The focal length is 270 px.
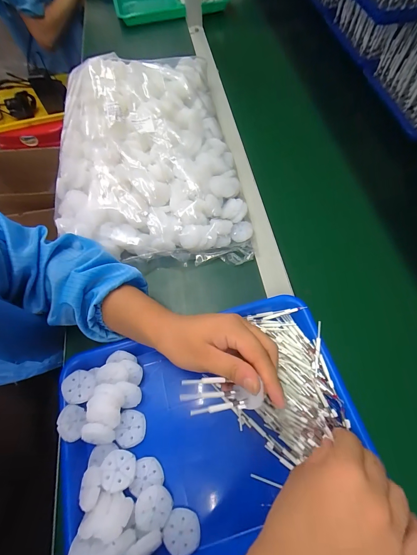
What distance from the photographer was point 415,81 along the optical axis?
21.24 inches

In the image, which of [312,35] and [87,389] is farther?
[312,35]

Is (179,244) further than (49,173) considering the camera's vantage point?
No

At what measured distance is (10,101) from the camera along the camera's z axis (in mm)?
850

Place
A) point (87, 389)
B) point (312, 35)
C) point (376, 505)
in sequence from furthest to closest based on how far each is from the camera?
point (312, 35) → point (87, 389) → point (376, 505)

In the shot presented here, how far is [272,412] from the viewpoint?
1.041 ft

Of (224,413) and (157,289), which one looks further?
(157,289)

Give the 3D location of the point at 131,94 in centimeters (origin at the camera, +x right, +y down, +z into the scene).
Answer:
(-13.5, -32.2, 46.7)

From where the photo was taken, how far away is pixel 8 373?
0.842 feet

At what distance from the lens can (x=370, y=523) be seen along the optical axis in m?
0.19

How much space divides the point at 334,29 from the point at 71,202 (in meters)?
0.85

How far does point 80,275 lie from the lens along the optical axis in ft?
1.02

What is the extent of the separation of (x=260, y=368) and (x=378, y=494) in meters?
0.12

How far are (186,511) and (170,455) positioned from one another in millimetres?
54

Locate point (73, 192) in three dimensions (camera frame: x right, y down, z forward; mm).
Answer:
(-219, -139, 433)

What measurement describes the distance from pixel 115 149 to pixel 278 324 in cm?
36.5

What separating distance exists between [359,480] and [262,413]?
0.408 ft

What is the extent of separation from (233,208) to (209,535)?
0.42 metres

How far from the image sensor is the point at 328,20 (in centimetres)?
76.1

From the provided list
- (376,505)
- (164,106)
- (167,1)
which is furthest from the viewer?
(167,1)

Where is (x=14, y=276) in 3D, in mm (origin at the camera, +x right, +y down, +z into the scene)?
(-223, -2, 307)

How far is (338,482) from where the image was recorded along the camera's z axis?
207mm

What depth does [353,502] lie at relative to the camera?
0.648 ft
